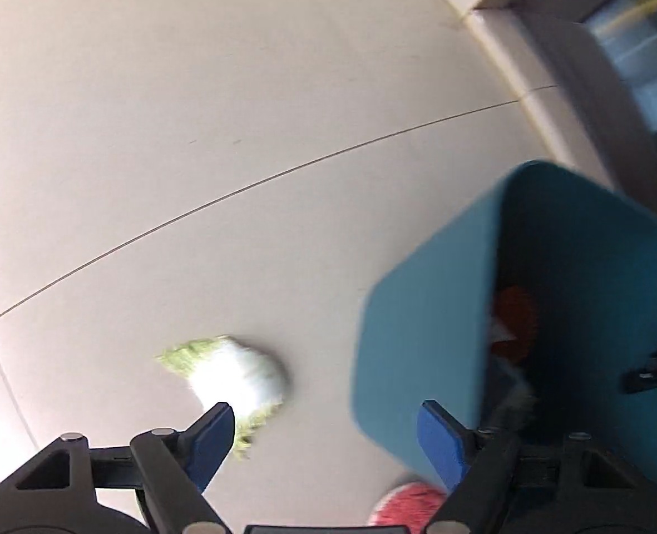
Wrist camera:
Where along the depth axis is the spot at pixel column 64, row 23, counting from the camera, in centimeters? about 45.3 cm
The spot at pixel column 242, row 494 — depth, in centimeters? about 39.1 cm
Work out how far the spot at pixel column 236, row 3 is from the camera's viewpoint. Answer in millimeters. about 533 mm
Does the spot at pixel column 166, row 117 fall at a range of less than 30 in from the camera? yes
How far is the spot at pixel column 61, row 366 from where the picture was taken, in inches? about 14.6 in
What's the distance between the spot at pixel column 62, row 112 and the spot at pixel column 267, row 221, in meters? about 0.295 m
